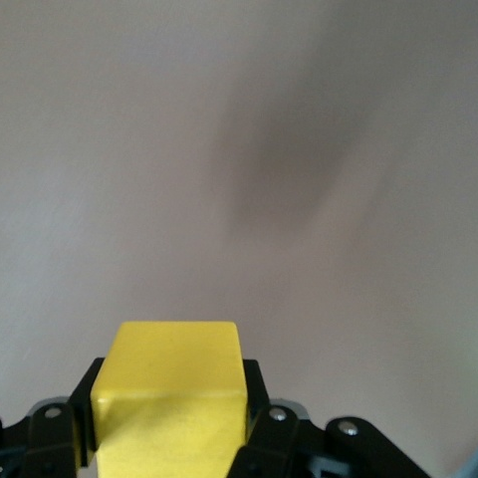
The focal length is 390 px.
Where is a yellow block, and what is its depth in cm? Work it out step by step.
Pixel: (168, 395)
Opposite edges: (91, 399), (246, 399)
Size in the image = 246 - 91 = 155 px
Real size ≈ 5.1 cm
Distance from the camera = focal length × real size / size in the image = 390 × 5.1 / 155 = 12.8 cm
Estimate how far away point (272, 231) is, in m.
0.302
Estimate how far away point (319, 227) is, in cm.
30.3
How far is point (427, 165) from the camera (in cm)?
29.1
